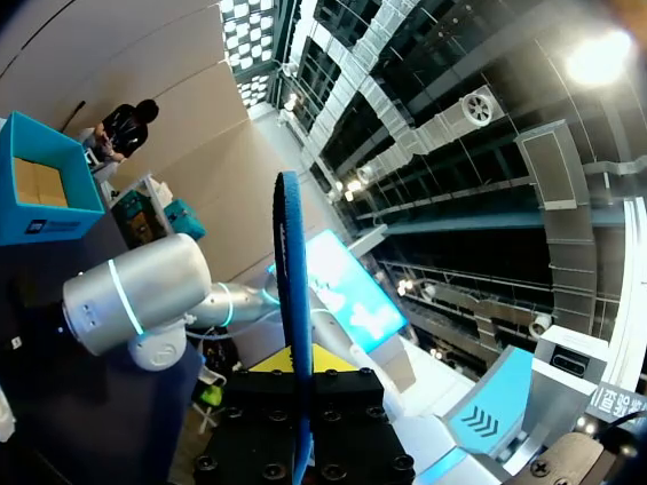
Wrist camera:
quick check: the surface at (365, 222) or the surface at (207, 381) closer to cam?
the surface at (207, 381)
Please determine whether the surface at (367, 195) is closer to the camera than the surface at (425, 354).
no
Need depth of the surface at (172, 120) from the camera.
about 1.8m
